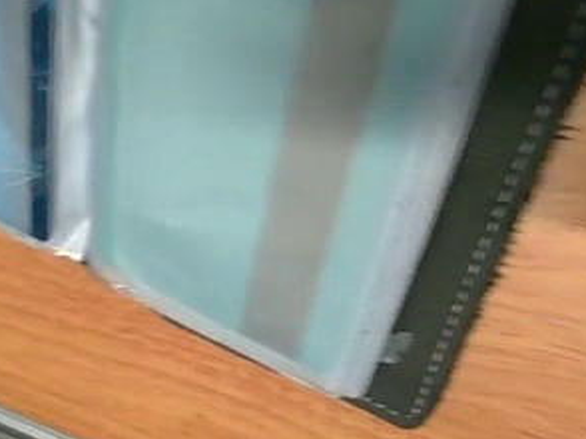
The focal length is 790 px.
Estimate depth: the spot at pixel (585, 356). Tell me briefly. The spot at pixel (585, 356) lies at roughly 13.4 cm from the camera.
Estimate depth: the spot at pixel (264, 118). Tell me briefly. The spot at pixel (264, 118) lies at roughly 12.6 cm from the camera.
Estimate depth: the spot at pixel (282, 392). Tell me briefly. The spot at pixel (282, 392) lies at roughly 17.0 cm from the camera.
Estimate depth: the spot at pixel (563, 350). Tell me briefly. The spot at pixel (563, 350) lies at roughly 13.5 cm from the camera.
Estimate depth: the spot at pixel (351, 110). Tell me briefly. The spot at pixel (351, 110) lies at roughly 11.9 cm from the camera.
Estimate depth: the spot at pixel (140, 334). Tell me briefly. The spot at pixel (140, 334) lies at roughly 18.2 cm from the camera.
